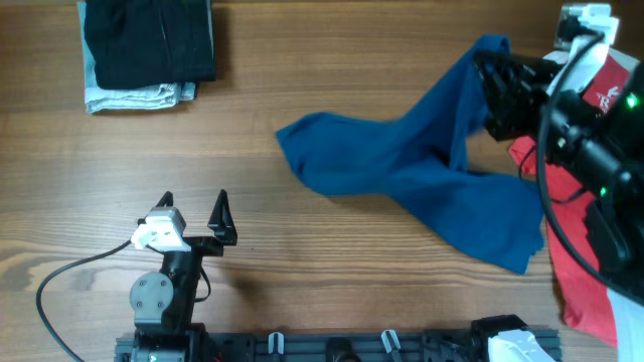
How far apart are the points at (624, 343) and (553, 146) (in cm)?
17.7
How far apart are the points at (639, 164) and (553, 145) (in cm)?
7.8
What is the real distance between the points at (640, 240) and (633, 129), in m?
0.083
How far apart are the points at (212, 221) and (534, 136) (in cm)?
45.7
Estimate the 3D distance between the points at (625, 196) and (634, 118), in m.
0.064
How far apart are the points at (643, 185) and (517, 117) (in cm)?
11.7
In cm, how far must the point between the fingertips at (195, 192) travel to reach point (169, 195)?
4.7
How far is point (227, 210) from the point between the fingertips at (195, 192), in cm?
6.4
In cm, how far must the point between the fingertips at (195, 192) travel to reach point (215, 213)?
7.6
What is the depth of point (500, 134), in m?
0.435
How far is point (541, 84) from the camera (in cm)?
40.9
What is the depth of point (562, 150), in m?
0.411
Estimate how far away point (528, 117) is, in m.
0.432
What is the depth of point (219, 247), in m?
0.720
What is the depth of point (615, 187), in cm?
37.9
